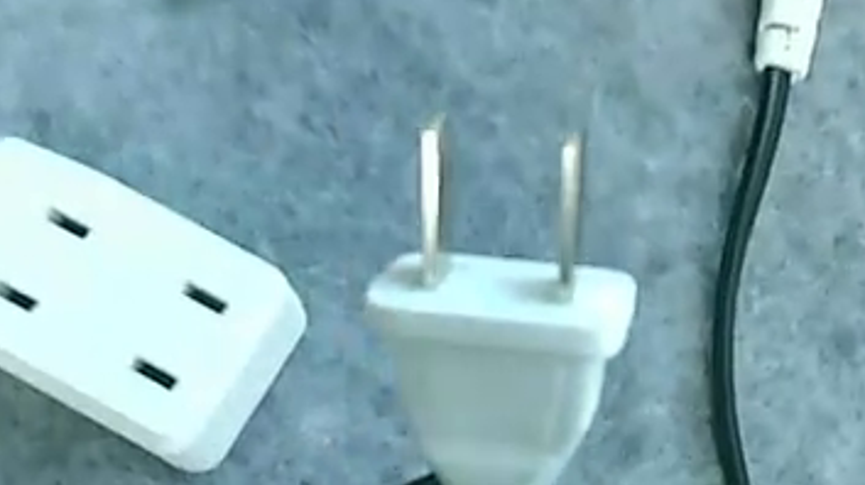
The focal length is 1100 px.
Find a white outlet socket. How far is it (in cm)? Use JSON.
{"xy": [94, 331], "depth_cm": 14.8}
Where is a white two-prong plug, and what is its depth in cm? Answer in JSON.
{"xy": [501, 331], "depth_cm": 9.7}
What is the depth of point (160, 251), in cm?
15.2
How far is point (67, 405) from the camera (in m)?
0.163
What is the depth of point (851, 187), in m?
0.189
